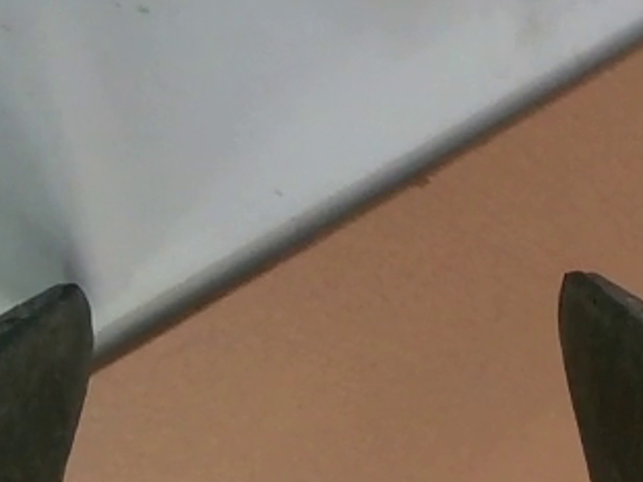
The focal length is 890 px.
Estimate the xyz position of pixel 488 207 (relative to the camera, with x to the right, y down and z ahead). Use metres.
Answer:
(0.035, -0.007, 0.185)

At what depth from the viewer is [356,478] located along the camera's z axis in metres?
0.222

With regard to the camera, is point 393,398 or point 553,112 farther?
point 393,398

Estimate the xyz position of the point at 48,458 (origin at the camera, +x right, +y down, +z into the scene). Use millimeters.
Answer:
(-42, 33, 138)

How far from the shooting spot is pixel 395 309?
191 millimetres

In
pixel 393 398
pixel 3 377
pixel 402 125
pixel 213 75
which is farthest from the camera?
pixel 393 398

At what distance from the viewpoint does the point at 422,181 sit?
172 mm

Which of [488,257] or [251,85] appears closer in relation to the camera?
[251,85]

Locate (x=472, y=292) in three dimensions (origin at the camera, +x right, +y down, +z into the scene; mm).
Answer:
(34, 11, 200)

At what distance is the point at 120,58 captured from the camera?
130 mm

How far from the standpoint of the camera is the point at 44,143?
0.436ft

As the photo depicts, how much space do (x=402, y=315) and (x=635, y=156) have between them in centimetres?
6.3

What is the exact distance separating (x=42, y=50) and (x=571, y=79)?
103 mm

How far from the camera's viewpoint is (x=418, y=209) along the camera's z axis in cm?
17.6

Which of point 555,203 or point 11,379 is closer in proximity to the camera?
point 11,379

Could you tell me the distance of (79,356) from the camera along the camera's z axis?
0.154 meters

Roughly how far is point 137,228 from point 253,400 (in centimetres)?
5.4

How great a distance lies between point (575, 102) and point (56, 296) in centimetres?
10.7

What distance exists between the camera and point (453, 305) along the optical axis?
0.199 m

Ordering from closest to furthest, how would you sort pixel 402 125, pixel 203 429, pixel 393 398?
pixel 402 125
pixel 203 429
pixel 393 398

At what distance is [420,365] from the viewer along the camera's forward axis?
0.207m

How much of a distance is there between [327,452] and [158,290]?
0.234ft

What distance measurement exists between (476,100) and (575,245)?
0.056 meters
